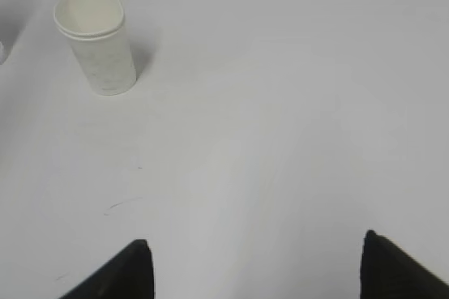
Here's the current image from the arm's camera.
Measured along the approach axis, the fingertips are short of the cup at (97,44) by 30.8 centimeters.
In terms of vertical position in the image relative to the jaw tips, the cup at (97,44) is further up.
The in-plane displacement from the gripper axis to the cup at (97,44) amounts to 14.7 centimeters left and 3.2 centimeters up.
